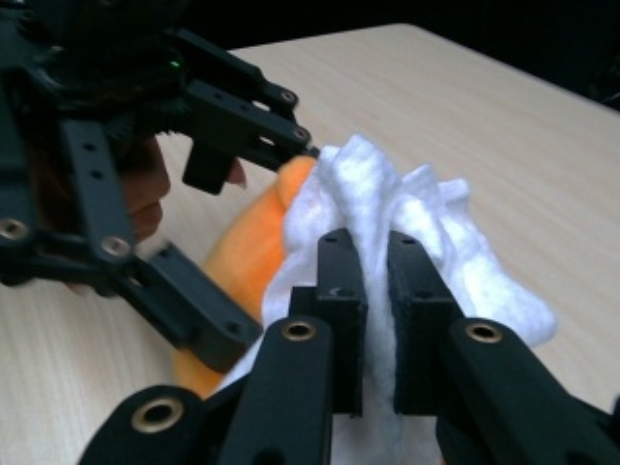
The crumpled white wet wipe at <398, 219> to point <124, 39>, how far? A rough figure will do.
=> 12 centimetres
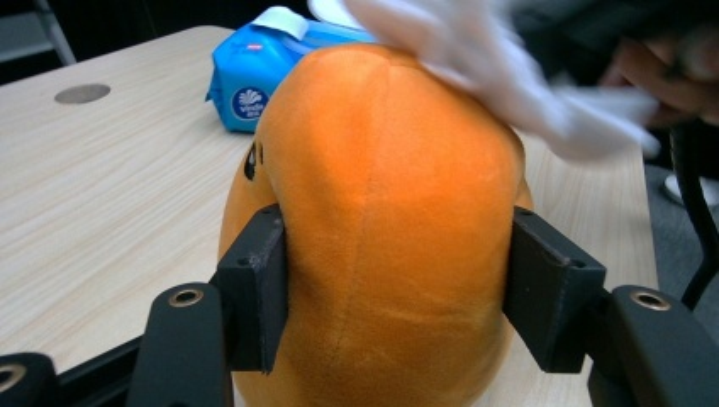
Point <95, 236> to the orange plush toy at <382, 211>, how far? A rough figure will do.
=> 23 centimetres
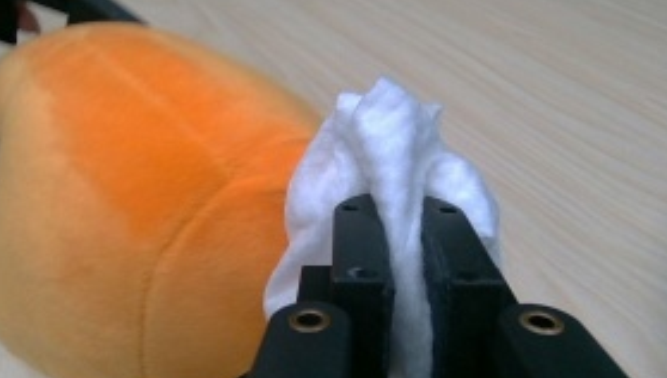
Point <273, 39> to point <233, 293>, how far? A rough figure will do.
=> 26 centimetres
